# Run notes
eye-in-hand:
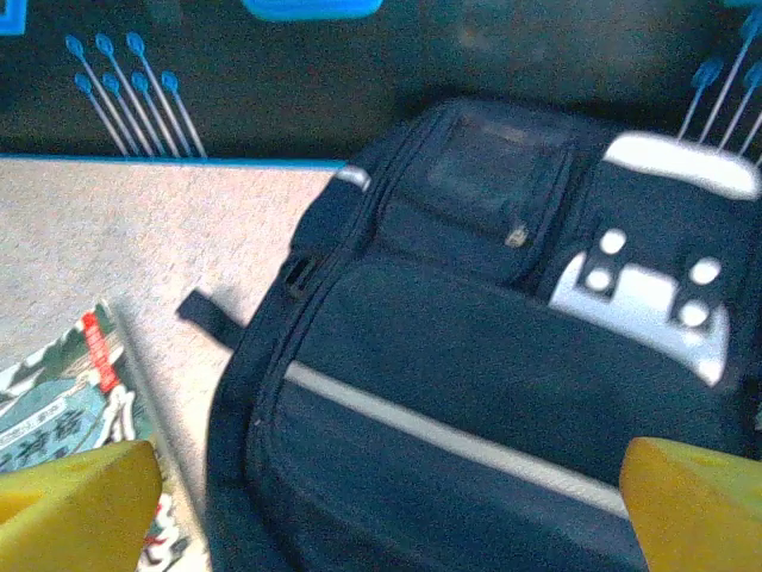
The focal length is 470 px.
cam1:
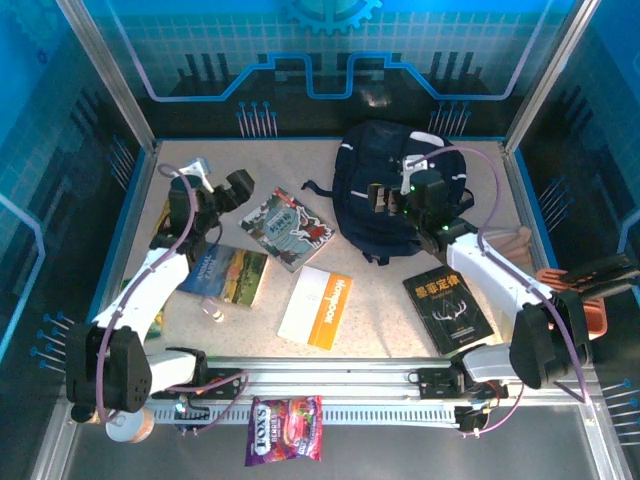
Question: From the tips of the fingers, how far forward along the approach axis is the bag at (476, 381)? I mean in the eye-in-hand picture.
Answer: 5.6 inches

